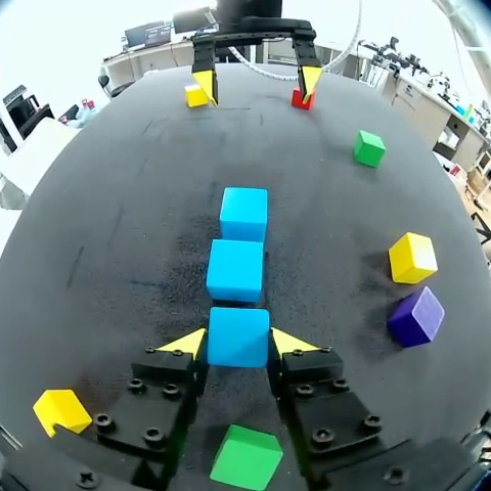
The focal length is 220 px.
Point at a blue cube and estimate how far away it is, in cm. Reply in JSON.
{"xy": [237, 336], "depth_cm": 9.9}
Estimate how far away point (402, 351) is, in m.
0.115
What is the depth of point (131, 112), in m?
0.298
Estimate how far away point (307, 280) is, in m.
0.146
